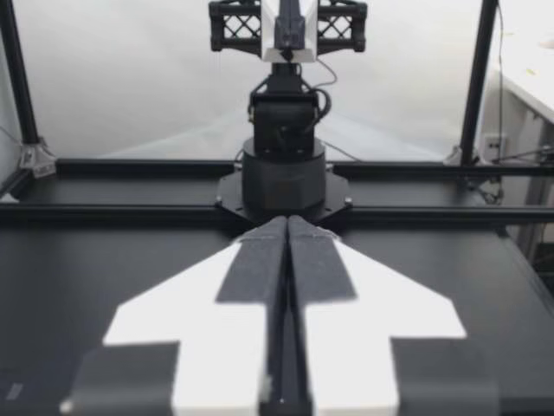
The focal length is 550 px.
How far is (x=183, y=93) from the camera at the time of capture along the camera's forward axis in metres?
1.028

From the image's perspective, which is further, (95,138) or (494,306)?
(95,138)

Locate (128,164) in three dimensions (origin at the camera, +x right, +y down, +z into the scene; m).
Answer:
(-0.289, -0.071, 0.963)

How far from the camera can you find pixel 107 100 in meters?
1.030

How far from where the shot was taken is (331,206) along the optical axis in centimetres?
80.0

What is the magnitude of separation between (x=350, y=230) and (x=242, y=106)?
15.25 inches

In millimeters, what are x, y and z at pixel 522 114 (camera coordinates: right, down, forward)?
(504, -199, 1218)

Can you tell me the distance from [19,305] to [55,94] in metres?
0.514

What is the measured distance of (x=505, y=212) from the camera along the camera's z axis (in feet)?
2.621

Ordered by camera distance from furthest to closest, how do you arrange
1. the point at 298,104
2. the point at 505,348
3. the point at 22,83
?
the point at 22,83 > the point at 298,104 > the point at 505,348

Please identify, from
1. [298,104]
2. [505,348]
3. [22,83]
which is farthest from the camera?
[22,83]

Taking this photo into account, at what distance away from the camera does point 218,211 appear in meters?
0.811

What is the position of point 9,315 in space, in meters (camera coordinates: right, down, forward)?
(-0.317, 0.123, 0.615)

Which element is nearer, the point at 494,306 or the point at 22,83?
the point at 494,306

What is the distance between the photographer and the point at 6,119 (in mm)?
902

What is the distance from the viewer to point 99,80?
1010 mm

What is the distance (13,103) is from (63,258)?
353mm

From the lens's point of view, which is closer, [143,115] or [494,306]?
[494,306]

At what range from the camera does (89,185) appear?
0.920 meters

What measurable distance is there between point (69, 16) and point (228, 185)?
16.30 inches

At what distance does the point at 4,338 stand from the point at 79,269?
0.134 meters

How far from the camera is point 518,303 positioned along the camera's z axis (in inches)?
24.65

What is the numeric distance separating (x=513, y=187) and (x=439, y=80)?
0.356m
